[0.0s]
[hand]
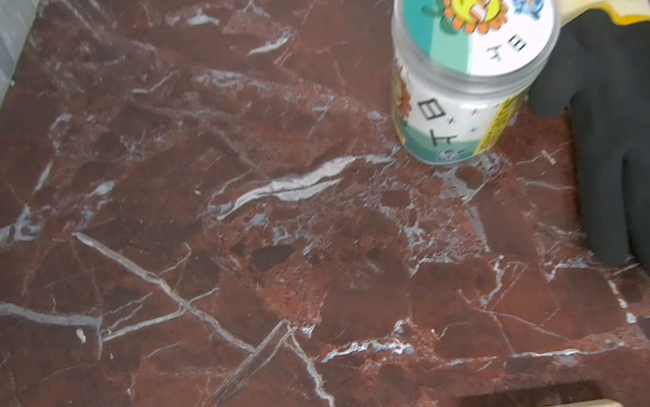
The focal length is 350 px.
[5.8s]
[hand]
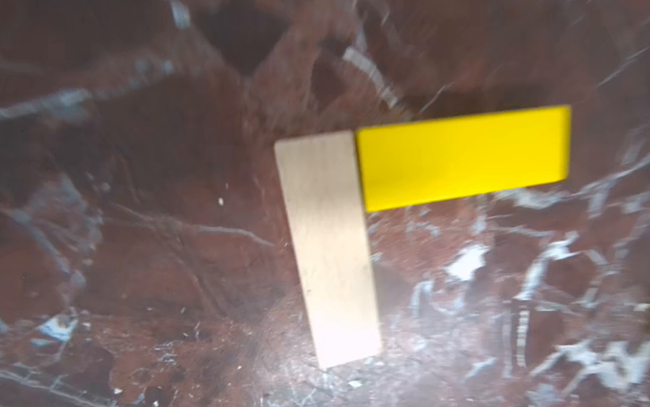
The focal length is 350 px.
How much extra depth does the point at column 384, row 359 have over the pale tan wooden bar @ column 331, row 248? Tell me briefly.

0.025 metres more distance.

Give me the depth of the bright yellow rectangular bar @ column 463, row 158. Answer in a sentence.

The depth is 0.140 metres.

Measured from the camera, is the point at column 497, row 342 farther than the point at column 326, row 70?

yes

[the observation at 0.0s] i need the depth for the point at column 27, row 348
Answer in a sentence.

Its depth is about 0.242 metres.

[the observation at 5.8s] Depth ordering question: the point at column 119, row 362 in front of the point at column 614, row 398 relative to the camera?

yes

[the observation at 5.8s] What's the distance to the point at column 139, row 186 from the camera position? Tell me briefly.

Estimated at 0.148 metres.

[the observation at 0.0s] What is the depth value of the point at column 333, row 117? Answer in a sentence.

It's about 0.268 metres away.

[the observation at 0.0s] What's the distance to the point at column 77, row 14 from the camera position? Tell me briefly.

Roughly 0.329 metres from the viewpoint.

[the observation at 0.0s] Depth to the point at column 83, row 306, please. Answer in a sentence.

Its depth is about 0.246 metres.

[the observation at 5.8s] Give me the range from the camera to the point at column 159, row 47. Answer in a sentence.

I'd estimate 0.142 metres.

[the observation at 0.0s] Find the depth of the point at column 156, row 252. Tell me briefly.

Roughly 0.251 metres from the viewpoint.

